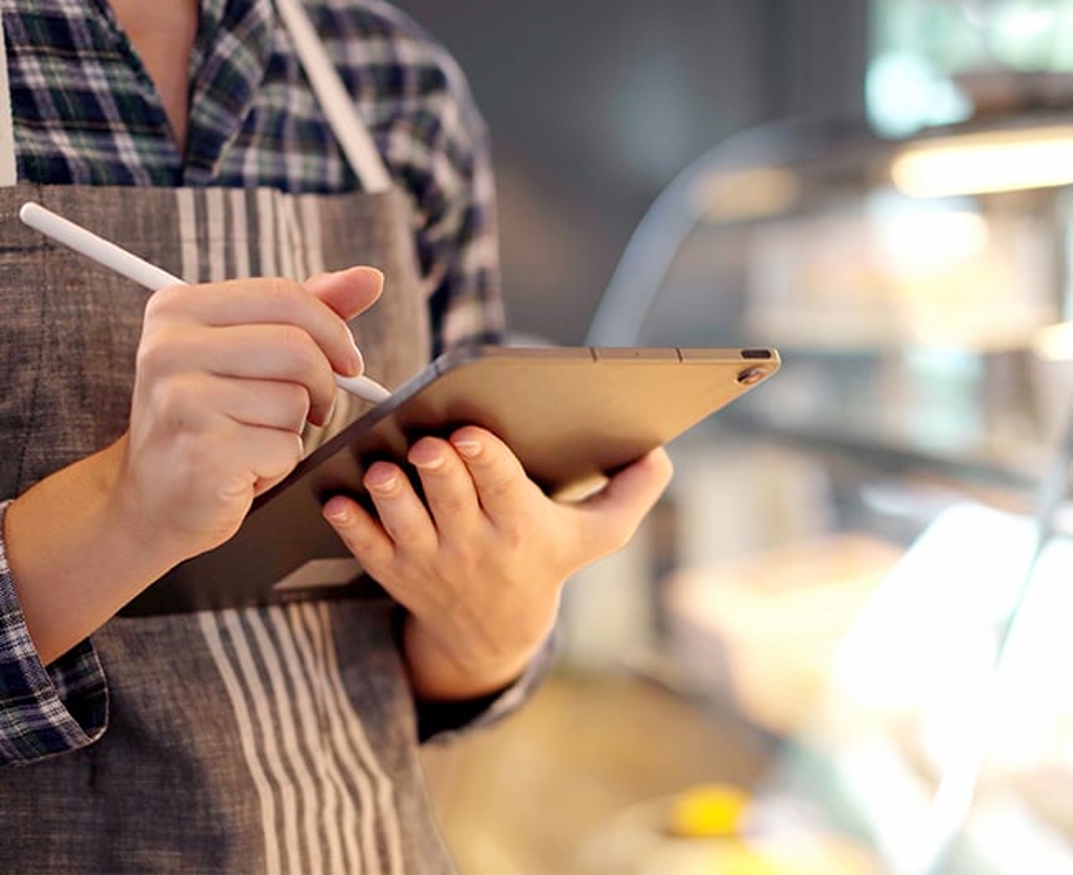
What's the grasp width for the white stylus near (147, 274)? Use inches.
To grasp the white stylus near (147, 274), the gripper must open about 0.3 inches.
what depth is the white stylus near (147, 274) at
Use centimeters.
The white stylus near (147, 274) appears at a camera distance of 75.4 centimeters.
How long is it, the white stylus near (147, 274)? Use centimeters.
Physically, the white stylus near (147, 274) is about 15.5 centimeters in length.
